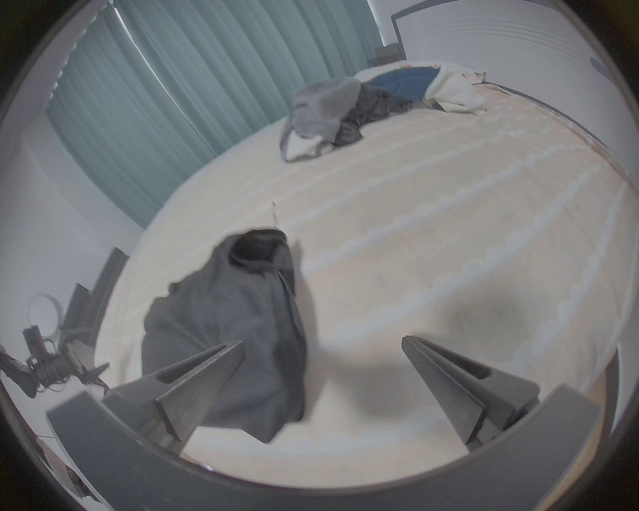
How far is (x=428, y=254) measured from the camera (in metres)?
0.134

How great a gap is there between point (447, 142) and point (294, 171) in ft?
0.917

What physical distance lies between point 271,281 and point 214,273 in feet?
0.292

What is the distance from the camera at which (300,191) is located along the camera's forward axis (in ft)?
0.880

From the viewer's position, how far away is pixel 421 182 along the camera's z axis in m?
0.182

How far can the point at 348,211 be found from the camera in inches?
7.88

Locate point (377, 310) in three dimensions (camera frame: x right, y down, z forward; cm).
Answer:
(4.6, 4.3, 12.8)

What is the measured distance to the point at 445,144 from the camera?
0.675ft

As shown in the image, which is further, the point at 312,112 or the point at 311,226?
the point at 312,112

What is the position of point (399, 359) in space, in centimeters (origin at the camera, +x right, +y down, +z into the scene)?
(5.6, 7.2, 10.2)

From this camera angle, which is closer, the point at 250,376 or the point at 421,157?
the point at 250,376

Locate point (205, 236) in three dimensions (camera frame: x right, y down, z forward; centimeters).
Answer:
(-24.0, -4.2, 32.6)

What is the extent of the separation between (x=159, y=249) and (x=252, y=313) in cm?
58.5

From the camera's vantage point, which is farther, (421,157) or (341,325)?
(421,157)

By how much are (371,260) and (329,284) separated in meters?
0.045

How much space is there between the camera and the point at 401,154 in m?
0.228

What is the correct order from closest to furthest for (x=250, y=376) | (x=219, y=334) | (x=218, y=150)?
(x=250, y=376)
(x=219, y=334)
(x=218, y=150)

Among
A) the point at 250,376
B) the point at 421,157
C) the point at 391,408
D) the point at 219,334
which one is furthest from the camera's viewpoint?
the point at 421,157

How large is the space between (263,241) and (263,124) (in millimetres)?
1550

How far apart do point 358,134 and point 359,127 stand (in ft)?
0.216

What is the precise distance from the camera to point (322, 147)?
0.310 metres

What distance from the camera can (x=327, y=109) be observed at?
0.895ft

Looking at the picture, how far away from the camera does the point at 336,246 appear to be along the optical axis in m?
0.179
